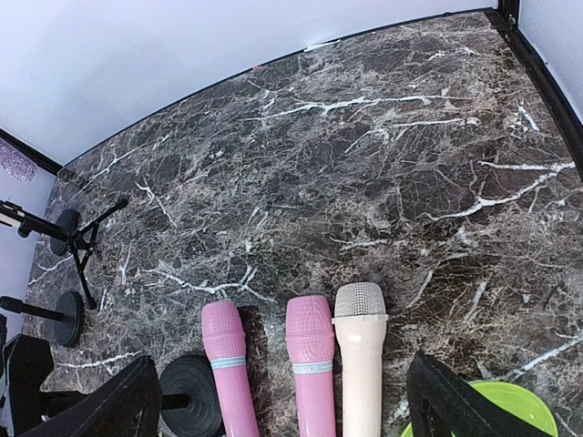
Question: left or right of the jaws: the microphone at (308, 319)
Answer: Right

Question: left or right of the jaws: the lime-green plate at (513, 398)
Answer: Right

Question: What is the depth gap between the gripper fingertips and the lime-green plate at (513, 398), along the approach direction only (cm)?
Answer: ~3.7 cm

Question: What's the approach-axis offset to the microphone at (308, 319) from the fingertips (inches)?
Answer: ~5.3 in

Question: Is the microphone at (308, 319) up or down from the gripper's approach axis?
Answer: Down

